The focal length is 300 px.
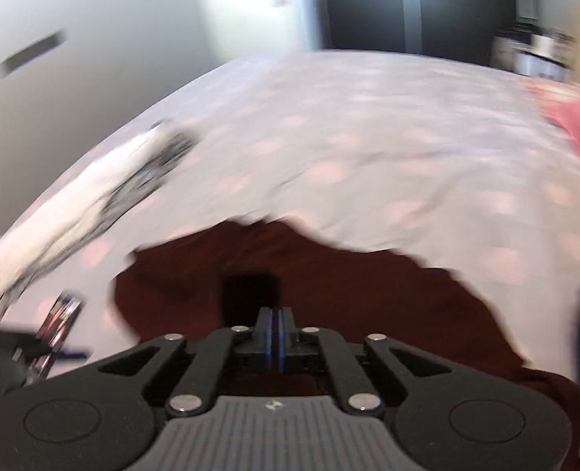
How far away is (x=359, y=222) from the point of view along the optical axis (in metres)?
0.449

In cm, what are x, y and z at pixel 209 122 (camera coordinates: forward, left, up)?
(82.4, 23.0, 33.0)

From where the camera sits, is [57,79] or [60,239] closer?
[60,239]

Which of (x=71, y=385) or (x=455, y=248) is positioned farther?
(x=455, y=248)

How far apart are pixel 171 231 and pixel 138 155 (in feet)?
0.711

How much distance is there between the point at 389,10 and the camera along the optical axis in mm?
1726

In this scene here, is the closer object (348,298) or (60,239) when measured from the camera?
(348,298)

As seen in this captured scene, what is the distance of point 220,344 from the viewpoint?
0.277 feet

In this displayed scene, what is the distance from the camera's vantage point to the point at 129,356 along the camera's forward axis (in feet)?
0.235

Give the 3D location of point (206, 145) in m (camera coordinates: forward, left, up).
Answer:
(0.706, 0.202, 0.221)

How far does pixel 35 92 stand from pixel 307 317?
1.865 metres

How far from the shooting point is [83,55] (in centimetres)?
131.3

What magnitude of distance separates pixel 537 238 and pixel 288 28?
2427mm

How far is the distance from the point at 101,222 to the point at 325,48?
2338mm

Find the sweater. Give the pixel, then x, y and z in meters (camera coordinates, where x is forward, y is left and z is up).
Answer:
(362, 293), at (0.353, -0.087, -0.069)

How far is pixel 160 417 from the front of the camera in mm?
51

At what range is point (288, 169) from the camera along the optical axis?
57.5 centimetres

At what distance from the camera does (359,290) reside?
1.169 feet
